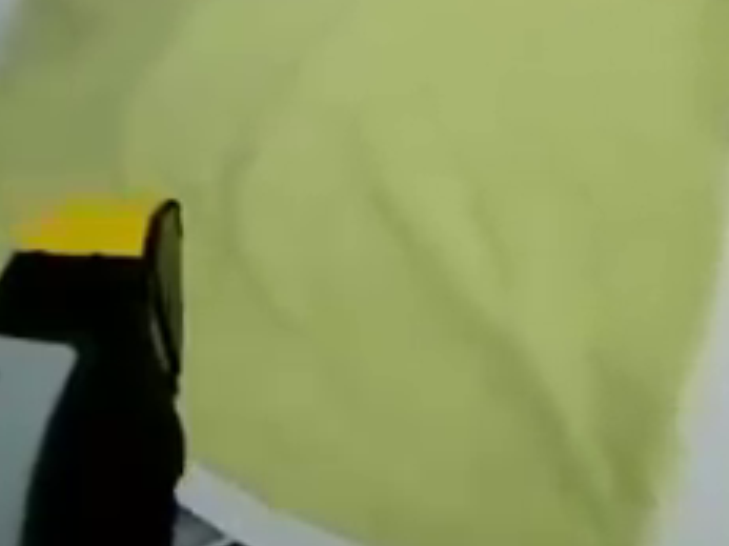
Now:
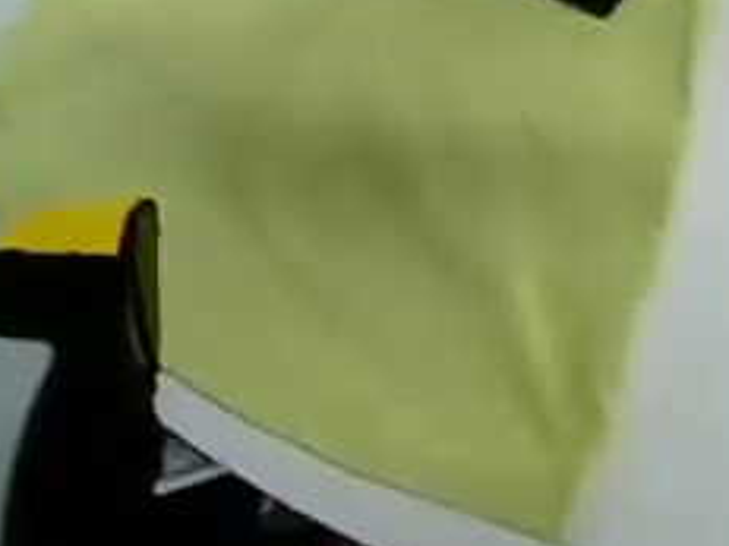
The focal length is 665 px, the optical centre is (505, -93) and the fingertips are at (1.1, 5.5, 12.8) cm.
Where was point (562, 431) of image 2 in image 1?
[604, 506]
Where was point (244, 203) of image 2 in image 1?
[239, 248]
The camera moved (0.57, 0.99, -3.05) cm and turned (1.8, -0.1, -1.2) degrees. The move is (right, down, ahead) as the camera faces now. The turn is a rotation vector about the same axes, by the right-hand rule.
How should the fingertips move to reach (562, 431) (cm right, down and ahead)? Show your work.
In image 1: (604, 506)
Lens distortion: too large to triangulate
Estimated depth ~ 15.4 cm
Right of the camera ~ 1.7 cm
Down from the camera ~ 15.8 cm
From the fingertips = (right, down, depth) - fingertips = (1.7, 15.8, 15.4) - (1.1, 5.5, 12.8) = (0.6, 10.3, 2.6) cm
Between the fingers? no
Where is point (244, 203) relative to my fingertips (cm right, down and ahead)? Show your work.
In image 1: (239, 248)
Lens distortion: too large to triangulate
Estimated depth ~ 22.3 cm
Right of the camera ~ -10.0 cm
Down from the camera ~ 11.4 cm
From the fingertips = (right, down, depth) - fingertips = (-10.0, 11.4, 22.3) - (1.1, 5.5, 12.8) = (-11.1, 5.9, 9.5) cm
Between the fingers? no
